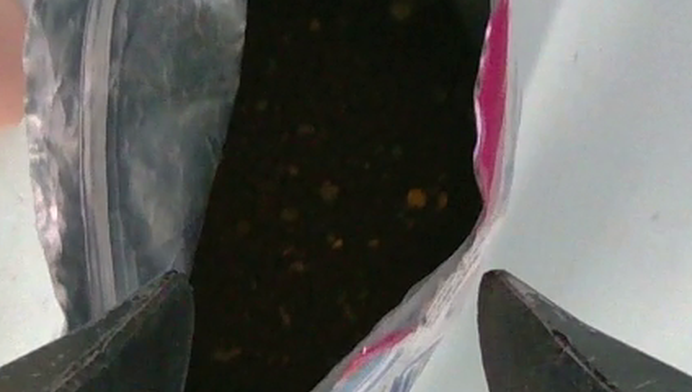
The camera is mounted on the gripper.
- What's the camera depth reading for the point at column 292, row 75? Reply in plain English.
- The distance between the lens and the point at column 292, row 75 is 32 centimeters.
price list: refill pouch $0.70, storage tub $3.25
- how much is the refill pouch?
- $0.70
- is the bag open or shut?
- open
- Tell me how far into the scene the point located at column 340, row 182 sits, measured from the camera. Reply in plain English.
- Along the camera's viewing axis, the point located at column 340, row 182 is 32 centimeters out.
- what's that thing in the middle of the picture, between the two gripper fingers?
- a plastic bag or pouch
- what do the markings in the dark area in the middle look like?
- it's very dark with scattered orangey-brown specks.
